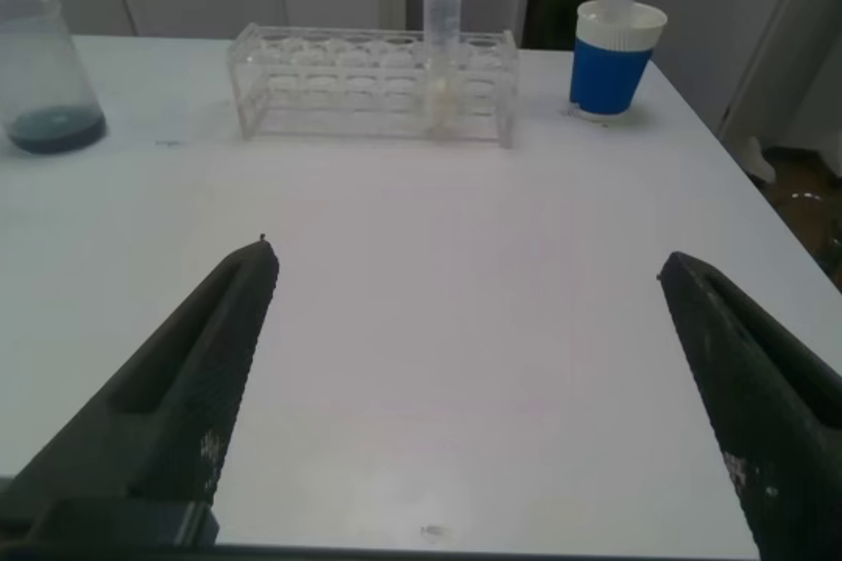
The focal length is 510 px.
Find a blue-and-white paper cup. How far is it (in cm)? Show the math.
Location: (615, 44)
Opposite edges: (575, 56), (646, 63)
Span in the image = sqrt((646 - 575)^2 + (63 - 56)^2) = 71 px
True span: about 6.3 cm
Depth = focal length * true span / span in the image = 510 * 6.3 / 71 = 45.3 cm
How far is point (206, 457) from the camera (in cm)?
8.5
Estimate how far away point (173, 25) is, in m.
1.27
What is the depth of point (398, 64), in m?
0.43
